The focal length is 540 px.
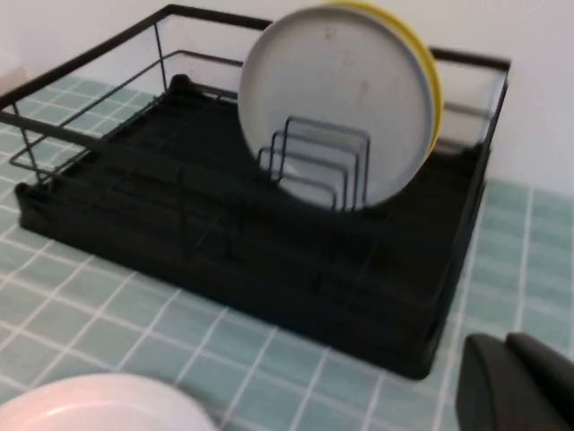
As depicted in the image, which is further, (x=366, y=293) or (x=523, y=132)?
(x=523, y=132)

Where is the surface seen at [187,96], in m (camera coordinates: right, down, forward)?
(-0.124, -0.169, 0.733)

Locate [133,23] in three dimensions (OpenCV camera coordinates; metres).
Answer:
(-0.188, -0.253, 0.699)

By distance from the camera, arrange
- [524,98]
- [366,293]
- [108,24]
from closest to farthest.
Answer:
[366,293] < [524,98] < [108,24]

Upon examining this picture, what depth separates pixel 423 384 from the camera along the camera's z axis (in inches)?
16.71

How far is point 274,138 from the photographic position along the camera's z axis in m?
0.559

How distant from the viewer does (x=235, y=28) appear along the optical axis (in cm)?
65.5

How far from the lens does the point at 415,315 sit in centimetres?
42.7

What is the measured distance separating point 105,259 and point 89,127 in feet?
0.825

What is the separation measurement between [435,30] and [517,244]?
231mm

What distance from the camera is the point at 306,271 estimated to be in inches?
19.53

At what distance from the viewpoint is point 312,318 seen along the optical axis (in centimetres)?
44.0

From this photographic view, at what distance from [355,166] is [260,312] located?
0.173 meters

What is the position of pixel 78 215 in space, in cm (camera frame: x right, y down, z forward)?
(-19.3, -0.5, 52.2)

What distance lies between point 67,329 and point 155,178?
0.654ft

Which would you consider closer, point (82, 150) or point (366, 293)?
point (366, 293)

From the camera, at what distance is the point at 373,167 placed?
0.525 metres

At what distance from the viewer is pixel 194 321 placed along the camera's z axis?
0.462 meters

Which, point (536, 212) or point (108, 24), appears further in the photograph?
point (108, 24)

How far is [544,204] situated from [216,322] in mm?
376

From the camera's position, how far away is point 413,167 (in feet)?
1.662

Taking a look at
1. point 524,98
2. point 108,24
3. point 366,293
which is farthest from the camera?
point 108,24

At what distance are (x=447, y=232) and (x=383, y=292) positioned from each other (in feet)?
0.366
